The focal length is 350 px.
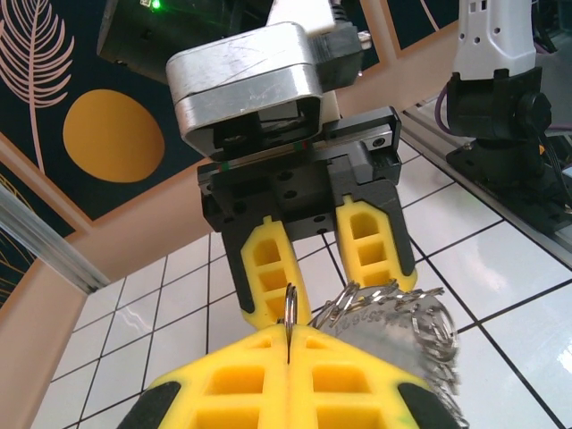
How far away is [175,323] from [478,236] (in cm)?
43.3

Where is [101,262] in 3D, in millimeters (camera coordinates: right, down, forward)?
(-410, 103, 788)

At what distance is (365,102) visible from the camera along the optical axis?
691mm

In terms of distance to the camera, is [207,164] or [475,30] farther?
[475,30]

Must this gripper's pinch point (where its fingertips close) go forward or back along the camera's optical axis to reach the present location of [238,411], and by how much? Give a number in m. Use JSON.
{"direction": "back", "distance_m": 0.035}

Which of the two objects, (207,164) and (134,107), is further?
(134,107)

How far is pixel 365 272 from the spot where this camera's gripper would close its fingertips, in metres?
0.060

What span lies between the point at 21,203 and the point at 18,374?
0.316m

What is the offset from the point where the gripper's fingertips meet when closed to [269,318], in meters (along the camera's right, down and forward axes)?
(-0.007, 0.007, 0.050)

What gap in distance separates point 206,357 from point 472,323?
0.332 meters

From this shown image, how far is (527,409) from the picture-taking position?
0.265 m

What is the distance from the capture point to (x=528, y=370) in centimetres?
28.3

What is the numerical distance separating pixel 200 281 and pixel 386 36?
54.3cm

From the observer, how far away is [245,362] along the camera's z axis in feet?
0.236

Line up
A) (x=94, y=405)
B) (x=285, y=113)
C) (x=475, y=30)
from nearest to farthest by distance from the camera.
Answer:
1. (x=285, y=113)
2. (x=475, y=30)
3. (x=94, y=405)

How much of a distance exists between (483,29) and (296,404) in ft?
1.301

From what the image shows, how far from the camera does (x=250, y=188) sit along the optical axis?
0.159 meters

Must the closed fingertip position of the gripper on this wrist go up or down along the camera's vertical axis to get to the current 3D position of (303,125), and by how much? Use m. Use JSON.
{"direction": "up", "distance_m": 0.068}

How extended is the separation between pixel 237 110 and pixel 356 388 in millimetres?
76

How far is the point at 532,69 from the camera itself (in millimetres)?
342

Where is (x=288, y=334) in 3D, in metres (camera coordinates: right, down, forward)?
(0.001, 0.028, 0.084)

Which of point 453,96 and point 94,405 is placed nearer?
point 453,96

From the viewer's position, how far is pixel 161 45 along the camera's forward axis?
0.170 metres

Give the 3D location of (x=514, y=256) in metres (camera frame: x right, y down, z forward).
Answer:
(0.239, 0.041, 0.364)

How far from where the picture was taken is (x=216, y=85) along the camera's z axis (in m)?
0.099

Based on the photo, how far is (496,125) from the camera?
36.0cm

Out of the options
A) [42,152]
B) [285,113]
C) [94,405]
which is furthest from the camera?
[42,152]
